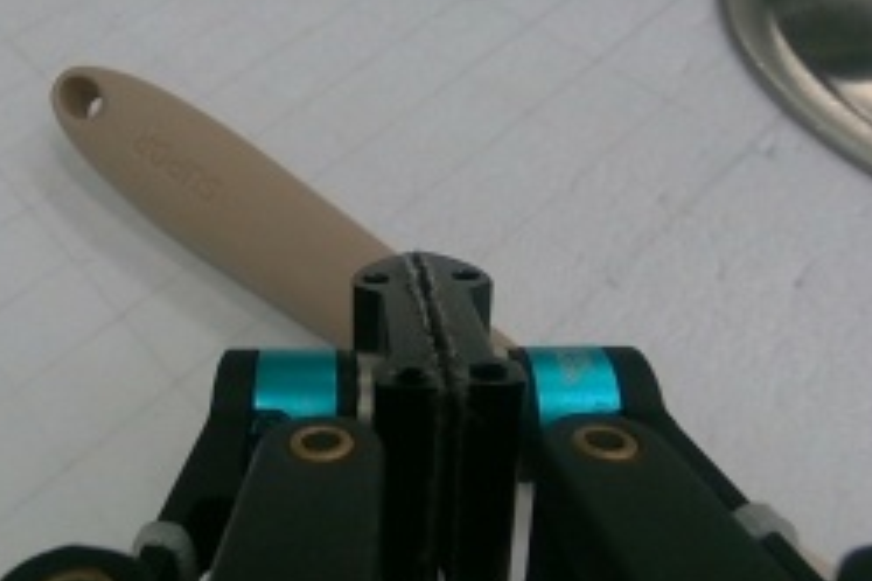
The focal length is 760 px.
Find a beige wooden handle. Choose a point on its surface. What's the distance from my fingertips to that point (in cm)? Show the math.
Where the fingertips would meet: at (395, 337), depth ≈ 11.2 cm
Beige wooden handle: at (236, 208), depth ≈ 13.8 cm
Forward = object depth - fingertip depth = 13.8 - 11.2 = 2.6 cm
Right of the fingertips ≈ -2.7 cm
Down from the fingertips ≈ -2.2 cm
Straight-line distance = √(forward² + right² + down²) = √(2.6² + (-2.7)² + (-2.2)²) = 4.3 cm
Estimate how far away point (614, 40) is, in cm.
17.9
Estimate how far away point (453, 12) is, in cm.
19.0
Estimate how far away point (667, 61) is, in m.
0.173
